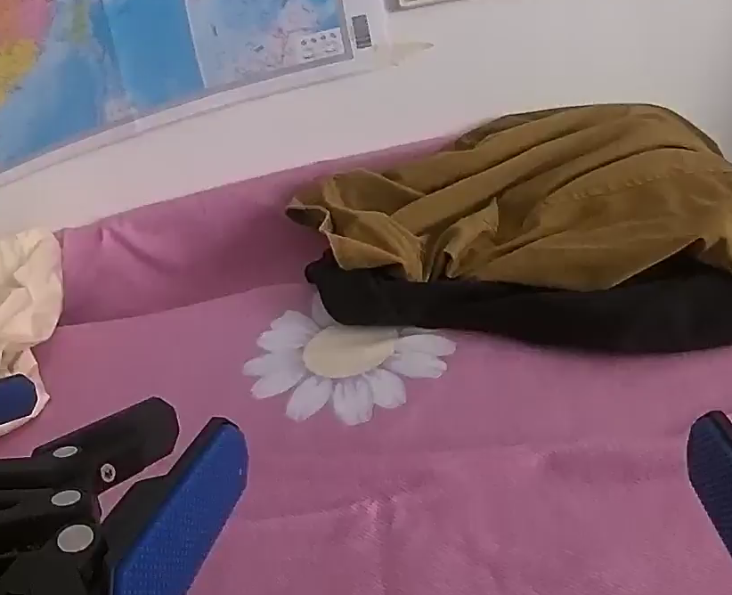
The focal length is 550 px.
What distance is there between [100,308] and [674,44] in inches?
23.60

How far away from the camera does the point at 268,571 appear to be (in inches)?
8.06

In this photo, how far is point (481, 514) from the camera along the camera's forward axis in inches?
8.05

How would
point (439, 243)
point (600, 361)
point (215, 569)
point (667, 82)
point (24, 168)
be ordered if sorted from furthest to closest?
1. point (24, 168)
2. point (667, 82)
3. point (439, 243)
4. point (600, 361)
5. point (215, 569)

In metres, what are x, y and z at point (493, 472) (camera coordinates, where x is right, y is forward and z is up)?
(0.052, 0.219, -0.074)

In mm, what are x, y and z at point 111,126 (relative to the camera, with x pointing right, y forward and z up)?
(-247, 467, 155)

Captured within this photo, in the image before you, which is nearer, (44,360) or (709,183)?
(709,183)

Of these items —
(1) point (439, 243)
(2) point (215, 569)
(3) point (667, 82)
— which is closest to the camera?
(2) point (215, 569)

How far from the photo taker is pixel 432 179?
0.392m

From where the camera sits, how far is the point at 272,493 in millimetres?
243

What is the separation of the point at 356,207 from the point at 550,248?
160 mm

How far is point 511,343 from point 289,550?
15.8 cm

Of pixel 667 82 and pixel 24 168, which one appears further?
pixel 24 168

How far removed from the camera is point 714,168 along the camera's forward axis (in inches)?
11.38

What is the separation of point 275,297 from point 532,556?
28.0 cm

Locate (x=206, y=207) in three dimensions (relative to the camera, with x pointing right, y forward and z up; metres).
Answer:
(-0.148, 0.484, 0.080)

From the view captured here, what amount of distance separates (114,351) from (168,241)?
0.431ft

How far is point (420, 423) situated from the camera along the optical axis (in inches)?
10.20

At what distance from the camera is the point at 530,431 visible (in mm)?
233

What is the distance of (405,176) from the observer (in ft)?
1.313

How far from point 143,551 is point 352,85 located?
16.71 inches

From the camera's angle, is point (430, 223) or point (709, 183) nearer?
point (709, 183)

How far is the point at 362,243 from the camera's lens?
336 mm
